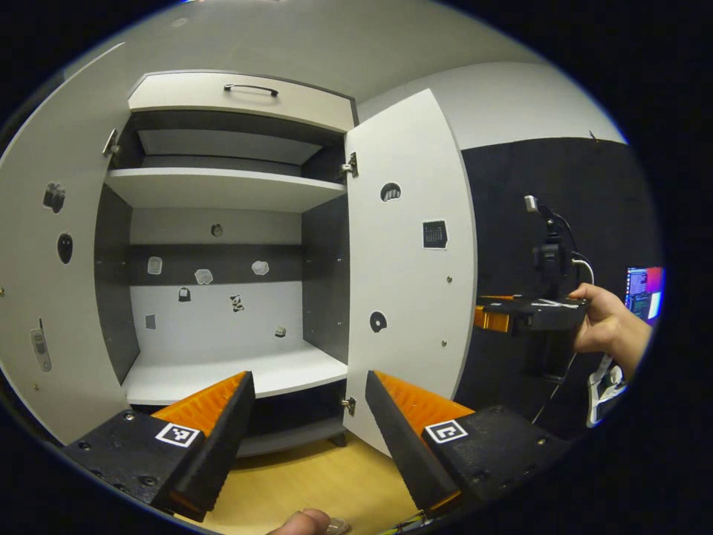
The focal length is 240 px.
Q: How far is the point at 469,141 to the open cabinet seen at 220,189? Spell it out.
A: sixty-nine inches
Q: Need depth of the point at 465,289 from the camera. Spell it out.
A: eleven inches
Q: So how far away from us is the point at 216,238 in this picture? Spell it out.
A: twenty-one inches
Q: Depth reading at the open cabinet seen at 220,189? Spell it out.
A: sixteen inches
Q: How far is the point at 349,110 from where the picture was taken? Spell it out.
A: nineteen inches
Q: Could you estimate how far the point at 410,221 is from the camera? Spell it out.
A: fourteen inches
